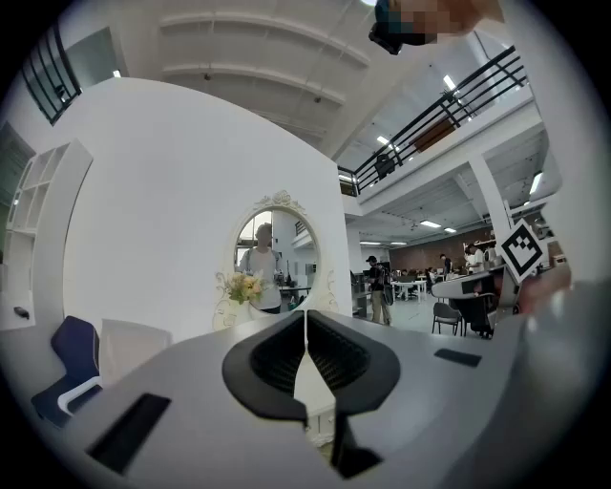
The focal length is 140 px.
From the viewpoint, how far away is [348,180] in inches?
143.77

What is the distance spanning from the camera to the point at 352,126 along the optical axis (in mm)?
3679

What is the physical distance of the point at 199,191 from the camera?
2.041 feet

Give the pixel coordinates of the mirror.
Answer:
(275, 259)

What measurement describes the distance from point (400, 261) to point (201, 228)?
267.67 inches

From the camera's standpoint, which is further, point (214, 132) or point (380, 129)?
point (380, 129)

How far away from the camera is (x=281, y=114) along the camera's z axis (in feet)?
13.013

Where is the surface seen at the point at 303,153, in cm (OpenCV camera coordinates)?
(-1.6, -67.5, 98.0)

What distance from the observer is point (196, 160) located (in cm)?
64.3

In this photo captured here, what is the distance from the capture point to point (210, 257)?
58.8 cm

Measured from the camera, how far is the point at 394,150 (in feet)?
8.588

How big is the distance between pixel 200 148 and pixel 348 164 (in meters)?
5.561

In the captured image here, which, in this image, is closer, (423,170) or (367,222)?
(423,170)

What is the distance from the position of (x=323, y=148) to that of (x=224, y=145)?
5.520 meters

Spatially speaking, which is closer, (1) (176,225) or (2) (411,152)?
(1) (176,225)

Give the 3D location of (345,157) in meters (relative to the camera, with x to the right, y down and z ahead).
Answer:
(1.511, -3.266, 4.896)

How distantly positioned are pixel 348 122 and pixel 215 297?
558.2 cm

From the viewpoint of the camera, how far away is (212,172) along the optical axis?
0.668m
